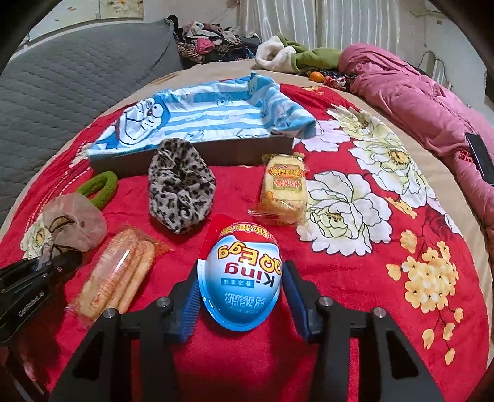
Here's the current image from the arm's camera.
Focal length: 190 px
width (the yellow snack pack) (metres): 0.043
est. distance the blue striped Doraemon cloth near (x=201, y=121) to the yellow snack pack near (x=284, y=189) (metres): 0.243
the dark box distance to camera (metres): 0.218
